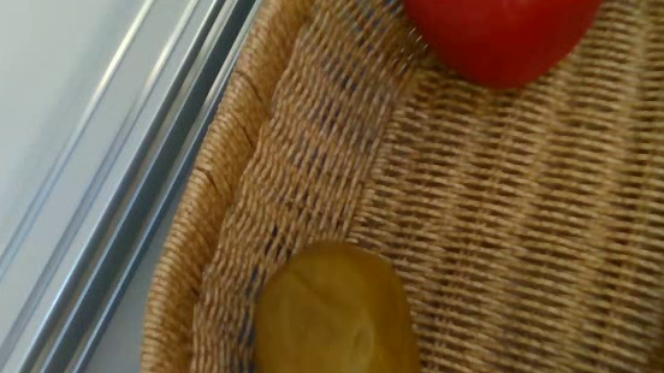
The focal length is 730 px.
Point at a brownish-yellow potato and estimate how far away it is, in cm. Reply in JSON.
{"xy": [339, 355], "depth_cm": 24.6}
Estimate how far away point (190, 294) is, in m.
0.272
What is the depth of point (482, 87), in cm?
32.7
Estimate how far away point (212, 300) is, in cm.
28.5
